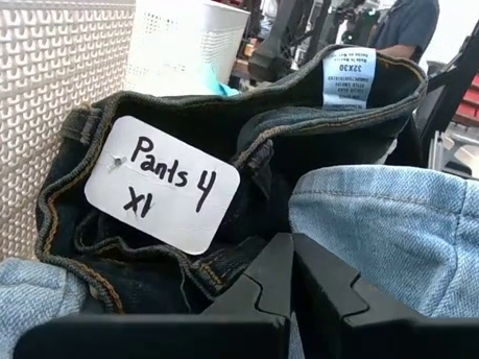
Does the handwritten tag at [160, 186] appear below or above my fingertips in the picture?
In the picture, the handwritten tag at [160, 186] is above the fingertips.
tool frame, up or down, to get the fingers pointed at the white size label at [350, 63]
The gripper should go up.
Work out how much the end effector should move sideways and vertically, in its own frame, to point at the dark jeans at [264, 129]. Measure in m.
The gripper should go 0.010 m left and 0.032 m up.
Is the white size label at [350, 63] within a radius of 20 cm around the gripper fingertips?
Yes
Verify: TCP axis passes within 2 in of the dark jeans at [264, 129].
Yes
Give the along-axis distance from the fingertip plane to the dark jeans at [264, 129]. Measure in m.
About 0.038 m, forward only.
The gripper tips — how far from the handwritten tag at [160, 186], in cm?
Around 5.5 cm, I'd say.
